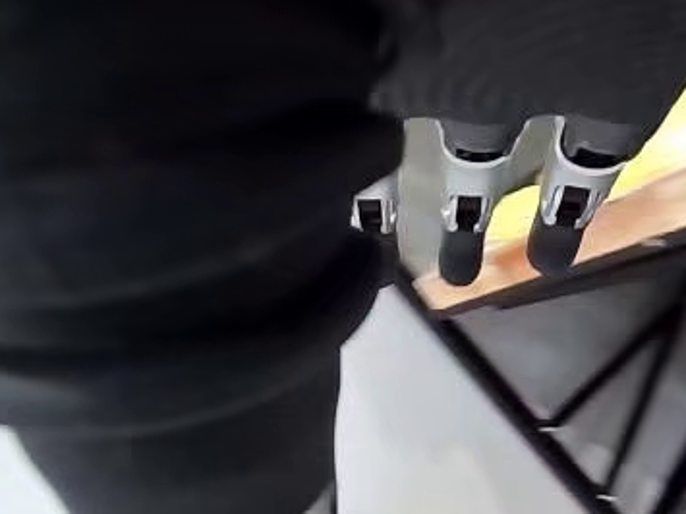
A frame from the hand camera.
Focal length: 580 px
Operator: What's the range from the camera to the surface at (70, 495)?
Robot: 74 millimetres.
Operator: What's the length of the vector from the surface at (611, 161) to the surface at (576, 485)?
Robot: 885 millimetres.
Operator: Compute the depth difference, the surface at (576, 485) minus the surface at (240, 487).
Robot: 806 millimetres.
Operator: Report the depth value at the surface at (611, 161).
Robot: 147 millimetres.
